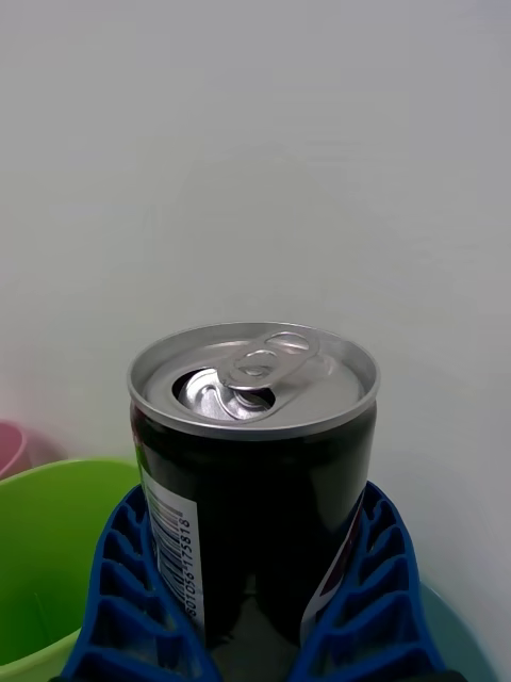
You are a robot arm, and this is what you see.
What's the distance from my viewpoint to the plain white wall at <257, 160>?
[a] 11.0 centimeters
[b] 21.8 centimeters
b
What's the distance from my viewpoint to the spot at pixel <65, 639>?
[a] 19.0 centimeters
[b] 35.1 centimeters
a
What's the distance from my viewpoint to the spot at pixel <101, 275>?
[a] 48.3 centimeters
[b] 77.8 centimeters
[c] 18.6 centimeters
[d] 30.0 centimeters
d
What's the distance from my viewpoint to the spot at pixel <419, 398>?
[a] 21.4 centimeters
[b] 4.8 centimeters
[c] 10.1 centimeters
a
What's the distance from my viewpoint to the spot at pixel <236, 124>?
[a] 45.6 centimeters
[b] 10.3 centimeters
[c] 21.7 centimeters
c
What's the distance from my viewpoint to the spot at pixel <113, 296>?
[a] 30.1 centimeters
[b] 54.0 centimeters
a
